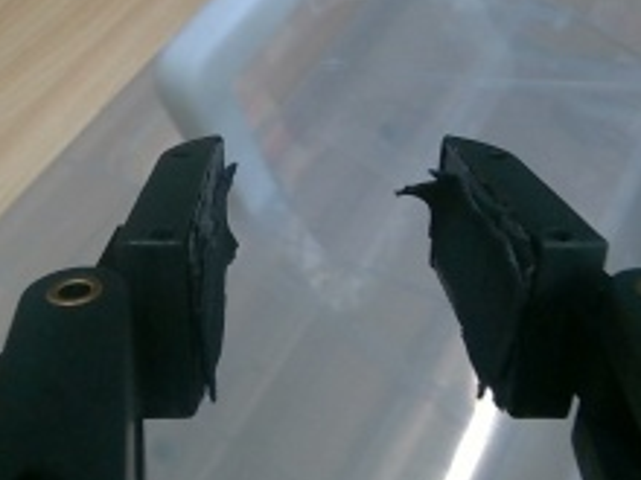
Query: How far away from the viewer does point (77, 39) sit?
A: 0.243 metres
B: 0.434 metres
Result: B
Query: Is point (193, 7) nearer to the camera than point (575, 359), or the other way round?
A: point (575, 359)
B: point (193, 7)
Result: A
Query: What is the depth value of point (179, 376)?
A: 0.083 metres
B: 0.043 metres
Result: A
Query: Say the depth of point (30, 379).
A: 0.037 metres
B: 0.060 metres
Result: B
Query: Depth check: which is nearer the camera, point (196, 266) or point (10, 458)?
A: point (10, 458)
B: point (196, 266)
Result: A
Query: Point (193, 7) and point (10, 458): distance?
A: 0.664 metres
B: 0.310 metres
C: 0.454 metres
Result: C
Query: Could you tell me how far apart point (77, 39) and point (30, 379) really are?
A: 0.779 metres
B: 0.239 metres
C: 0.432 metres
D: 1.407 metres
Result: C
